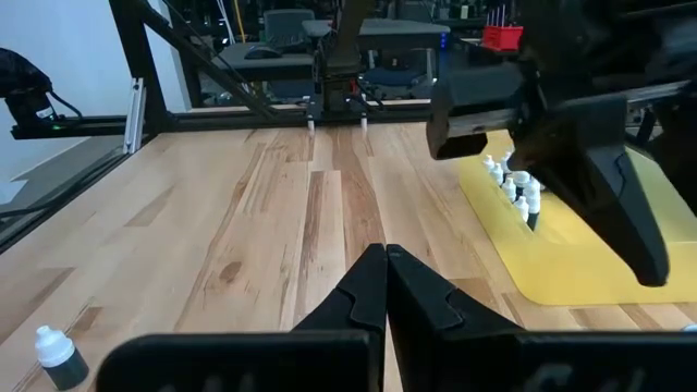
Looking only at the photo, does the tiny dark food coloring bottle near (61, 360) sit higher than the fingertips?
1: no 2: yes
1: no
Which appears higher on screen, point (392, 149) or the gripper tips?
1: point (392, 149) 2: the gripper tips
1: point (392, 149)
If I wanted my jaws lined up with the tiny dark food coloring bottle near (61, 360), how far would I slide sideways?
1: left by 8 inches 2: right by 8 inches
1: left by 8 inches
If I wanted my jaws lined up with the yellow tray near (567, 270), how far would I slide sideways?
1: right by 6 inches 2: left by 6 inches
1: right by 6 inches
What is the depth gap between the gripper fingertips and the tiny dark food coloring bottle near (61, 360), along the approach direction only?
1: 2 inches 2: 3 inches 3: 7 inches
2: 3 inches
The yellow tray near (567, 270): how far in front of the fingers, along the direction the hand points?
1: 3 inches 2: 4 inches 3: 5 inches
3: 5 inches
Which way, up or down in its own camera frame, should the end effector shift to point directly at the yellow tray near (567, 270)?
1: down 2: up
1: down
